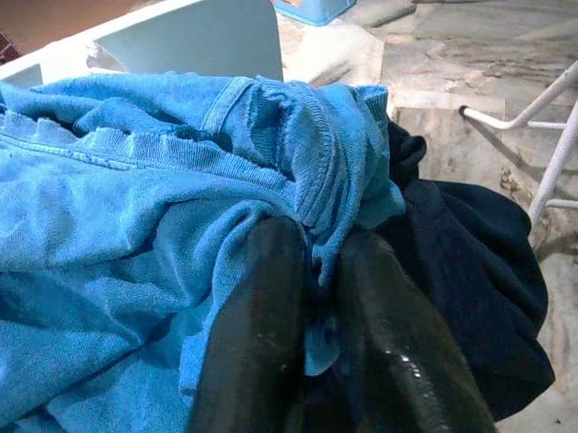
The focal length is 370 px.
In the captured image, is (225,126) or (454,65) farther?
(454,65)

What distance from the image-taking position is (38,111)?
0.16 metres

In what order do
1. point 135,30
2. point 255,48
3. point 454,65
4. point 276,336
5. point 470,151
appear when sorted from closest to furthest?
point 276,336 → point 135,30 → point 255,48 → point 470,151 → point 454,65

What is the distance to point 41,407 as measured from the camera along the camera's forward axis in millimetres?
116

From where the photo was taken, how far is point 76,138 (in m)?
0.14

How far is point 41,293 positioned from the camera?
0.400ft

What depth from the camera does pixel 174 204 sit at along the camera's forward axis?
0.11m

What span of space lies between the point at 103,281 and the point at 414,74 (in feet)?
4.20

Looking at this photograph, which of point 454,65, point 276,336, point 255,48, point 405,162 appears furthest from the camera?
point 454,65

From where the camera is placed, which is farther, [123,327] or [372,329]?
[123,327]

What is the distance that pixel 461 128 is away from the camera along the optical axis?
3.452ft

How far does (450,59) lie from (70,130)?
1328 mm

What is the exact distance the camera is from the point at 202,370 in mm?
58

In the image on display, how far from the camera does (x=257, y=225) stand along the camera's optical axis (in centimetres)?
9.2

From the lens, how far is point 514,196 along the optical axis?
2.994 feet

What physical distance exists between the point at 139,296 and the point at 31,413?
0.05 meters

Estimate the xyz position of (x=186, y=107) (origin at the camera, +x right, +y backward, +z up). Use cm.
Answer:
(-3.7, -12.8, 3.8)

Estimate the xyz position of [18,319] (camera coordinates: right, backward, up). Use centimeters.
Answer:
(-9.0, -12.1, -3.4)

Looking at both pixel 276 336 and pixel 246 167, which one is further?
pixel 246 167

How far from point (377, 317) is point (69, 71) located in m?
0.30

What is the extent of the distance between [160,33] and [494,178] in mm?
891

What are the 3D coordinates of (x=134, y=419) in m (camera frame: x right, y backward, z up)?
(-0.046, -0.107, -0.059)

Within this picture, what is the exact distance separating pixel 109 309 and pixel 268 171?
65mm
